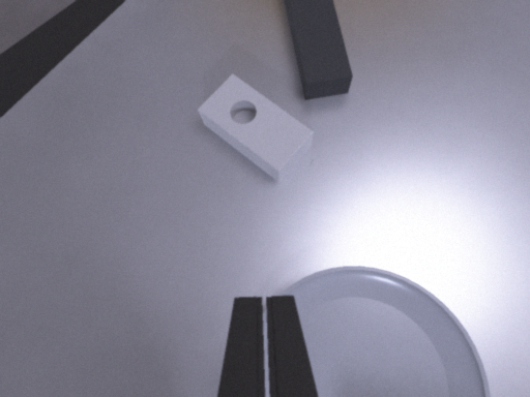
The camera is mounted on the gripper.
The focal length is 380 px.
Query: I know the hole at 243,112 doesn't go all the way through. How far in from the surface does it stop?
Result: 1.3 centimetres
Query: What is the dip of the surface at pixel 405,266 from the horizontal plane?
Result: 0 degrees
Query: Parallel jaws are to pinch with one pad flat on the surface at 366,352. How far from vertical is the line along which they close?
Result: 0 degrees
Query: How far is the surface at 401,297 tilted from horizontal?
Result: 22 degrees
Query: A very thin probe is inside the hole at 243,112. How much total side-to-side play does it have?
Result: 1.8 centimetres
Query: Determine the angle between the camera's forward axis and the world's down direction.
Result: 17 degrees
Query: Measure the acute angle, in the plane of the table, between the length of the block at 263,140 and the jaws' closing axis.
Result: 42 degrees
